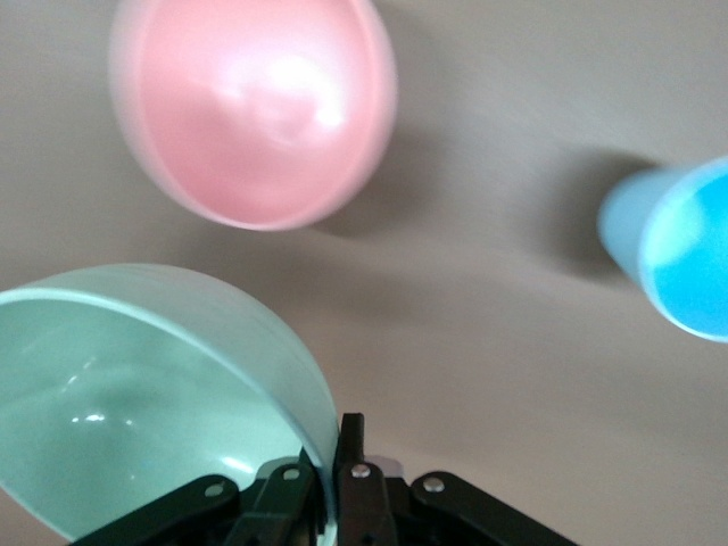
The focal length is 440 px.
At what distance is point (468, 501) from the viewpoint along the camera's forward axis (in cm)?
10.3

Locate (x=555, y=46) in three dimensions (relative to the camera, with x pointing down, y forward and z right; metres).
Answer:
(-0.124, 0.236, 0.102)

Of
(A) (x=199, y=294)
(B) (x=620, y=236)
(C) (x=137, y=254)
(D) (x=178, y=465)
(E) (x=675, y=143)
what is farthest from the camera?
(C) (x=137, y=254)

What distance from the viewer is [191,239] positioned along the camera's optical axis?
30.1 centimetres

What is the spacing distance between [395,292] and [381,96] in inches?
4.77

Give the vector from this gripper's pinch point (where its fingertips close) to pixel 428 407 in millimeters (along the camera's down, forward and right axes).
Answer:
(34, 145, 54)

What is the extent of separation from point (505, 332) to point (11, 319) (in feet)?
0.83

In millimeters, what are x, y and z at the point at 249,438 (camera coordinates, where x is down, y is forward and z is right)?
(71, 190, -51)

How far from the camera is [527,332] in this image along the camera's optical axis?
11.19 inches

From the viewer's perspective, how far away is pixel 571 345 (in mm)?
283

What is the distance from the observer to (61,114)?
29.0 cm

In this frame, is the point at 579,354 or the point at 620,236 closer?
the point at 620,236

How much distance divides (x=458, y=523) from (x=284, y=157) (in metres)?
0.22

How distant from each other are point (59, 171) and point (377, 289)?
0.23 meters

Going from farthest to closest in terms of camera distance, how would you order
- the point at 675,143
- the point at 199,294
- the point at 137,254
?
the point at 137,254
the point at 675,143
the point at 199,294

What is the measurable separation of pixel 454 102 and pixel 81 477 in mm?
254

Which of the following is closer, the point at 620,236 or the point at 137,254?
the point at 620,236

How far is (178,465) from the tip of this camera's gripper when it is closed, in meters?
0.08

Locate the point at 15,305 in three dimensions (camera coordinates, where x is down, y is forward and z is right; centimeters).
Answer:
(1.0, 13.6, -10.9)

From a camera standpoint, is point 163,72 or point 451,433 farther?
point 451,433

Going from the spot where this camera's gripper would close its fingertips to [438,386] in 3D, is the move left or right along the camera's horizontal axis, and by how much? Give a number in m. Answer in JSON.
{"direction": "right", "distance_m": 0.060}

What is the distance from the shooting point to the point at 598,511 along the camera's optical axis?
313 millimetres

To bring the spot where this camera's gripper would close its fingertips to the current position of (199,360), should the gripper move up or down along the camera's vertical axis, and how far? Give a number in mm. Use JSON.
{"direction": "up", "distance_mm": 25}

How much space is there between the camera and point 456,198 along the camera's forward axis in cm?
26.7

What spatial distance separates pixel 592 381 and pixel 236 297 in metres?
0.25

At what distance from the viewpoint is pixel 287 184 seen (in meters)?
0.25

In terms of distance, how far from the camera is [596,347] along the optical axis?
0.922 ft
